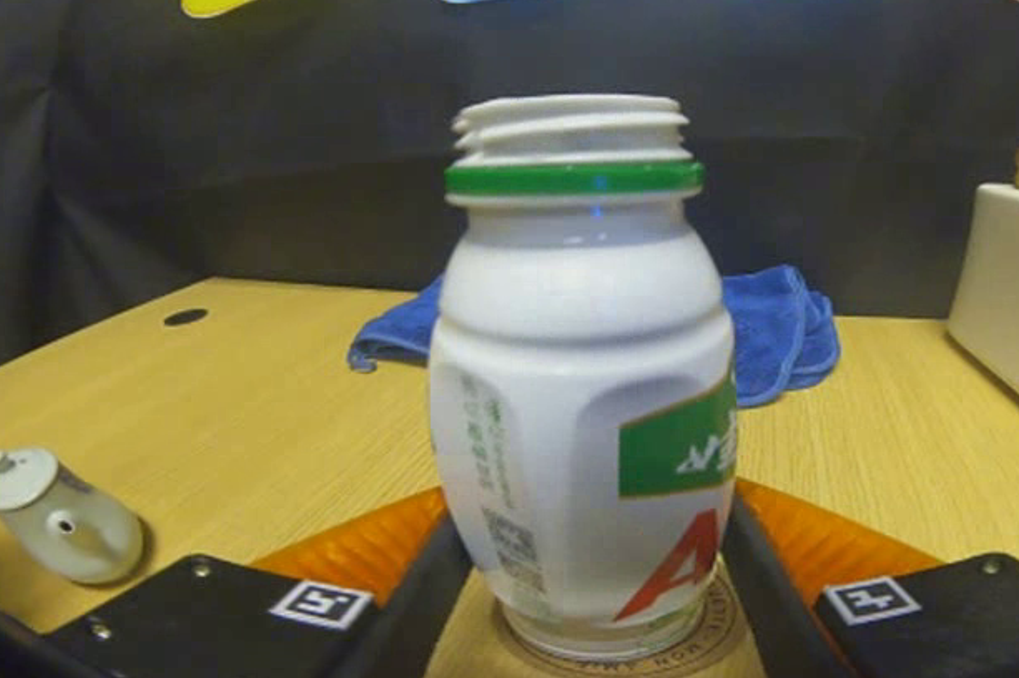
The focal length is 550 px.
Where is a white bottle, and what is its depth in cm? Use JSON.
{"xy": [579, 351], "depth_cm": 8.2}
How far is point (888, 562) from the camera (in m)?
0.089
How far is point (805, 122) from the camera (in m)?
0.369
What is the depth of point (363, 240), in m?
0.547
